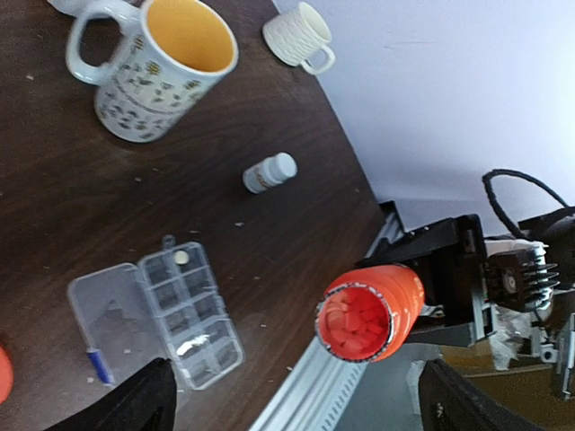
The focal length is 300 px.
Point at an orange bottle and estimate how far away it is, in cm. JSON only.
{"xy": [370, 307], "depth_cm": 14.1}
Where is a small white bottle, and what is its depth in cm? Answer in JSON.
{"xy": [276, 170], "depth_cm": 32.9}
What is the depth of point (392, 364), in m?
0.54
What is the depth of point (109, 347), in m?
0.20
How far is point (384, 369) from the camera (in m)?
0.51
